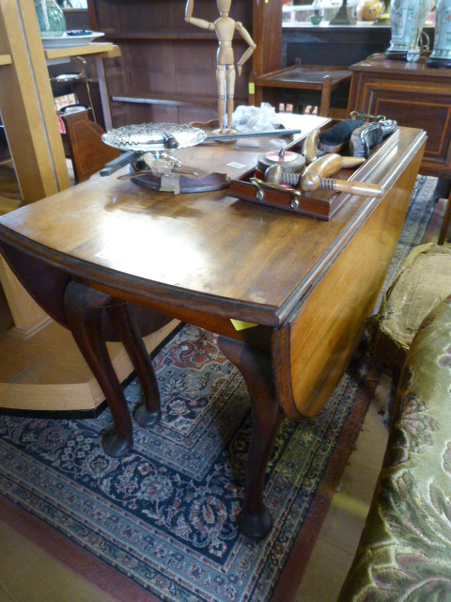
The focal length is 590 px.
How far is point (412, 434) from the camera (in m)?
1.042
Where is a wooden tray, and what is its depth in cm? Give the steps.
Location: (311, 198)
Edge pixels: (230, 195), (396, 142)
Size in pixels = sqrt((396 - 230)**2 + (195 - 142)**2) = 174 px
Actual size ~ 37.0 cm
Distance = focal length * actual size / size in pixels = 590 * 37.0 / 174 = 125.5 cm
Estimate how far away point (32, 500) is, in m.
1.532
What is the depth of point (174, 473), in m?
1.590
